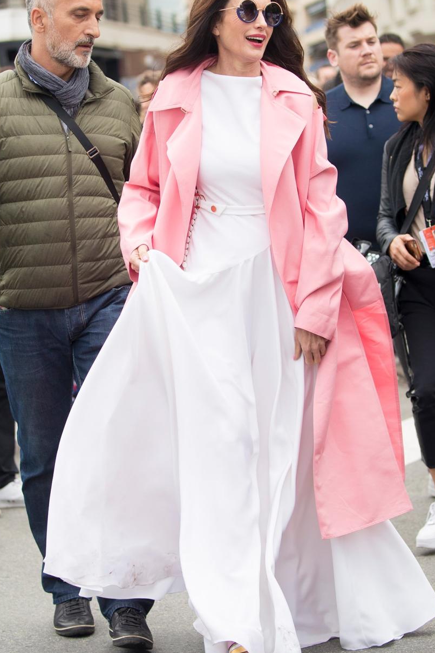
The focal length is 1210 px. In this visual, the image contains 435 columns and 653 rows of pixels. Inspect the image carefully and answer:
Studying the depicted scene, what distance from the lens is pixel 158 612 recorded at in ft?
16.0

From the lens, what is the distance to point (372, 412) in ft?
13.7

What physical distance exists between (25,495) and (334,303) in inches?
60.1

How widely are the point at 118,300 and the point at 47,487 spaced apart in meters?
0.78

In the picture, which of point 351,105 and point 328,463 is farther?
point 351,105

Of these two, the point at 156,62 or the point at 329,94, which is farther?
the point at 329,94

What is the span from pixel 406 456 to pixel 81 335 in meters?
3.19

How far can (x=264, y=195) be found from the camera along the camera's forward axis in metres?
4.10

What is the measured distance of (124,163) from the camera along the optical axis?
487 centimetres

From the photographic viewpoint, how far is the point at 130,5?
133ft

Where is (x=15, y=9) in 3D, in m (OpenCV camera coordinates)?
(-5.46, -8.56, 32.45)

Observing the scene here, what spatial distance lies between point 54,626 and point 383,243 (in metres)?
2.42

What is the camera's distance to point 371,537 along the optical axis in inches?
165

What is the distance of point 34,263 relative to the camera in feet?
15.3

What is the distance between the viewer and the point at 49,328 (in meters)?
4.69

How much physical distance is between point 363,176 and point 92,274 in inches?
108

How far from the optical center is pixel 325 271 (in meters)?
4.10

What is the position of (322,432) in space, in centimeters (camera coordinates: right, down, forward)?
(36, 36, 409)

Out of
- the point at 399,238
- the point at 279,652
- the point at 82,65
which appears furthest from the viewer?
the point at 399,238

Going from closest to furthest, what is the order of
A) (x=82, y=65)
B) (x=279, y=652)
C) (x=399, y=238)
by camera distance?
1. (x=279, y=652)
2. (x=82, y=65)
3. (x=399, y=238)

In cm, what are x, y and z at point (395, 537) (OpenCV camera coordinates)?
(62, 74, 422)

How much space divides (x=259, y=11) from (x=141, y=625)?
221 centimetres
